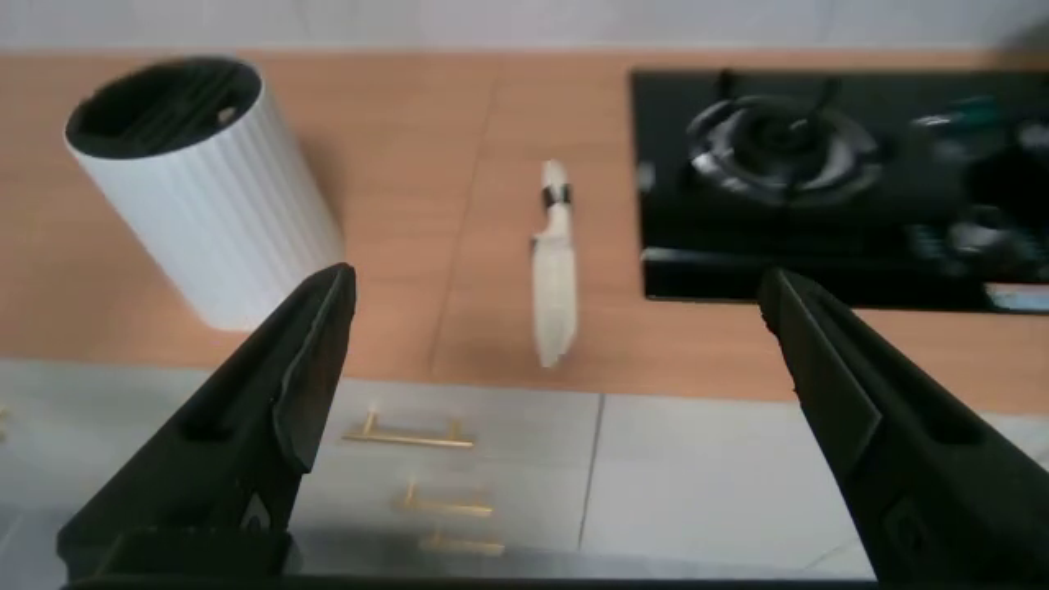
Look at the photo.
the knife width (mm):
42
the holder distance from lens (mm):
389
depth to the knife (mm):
485
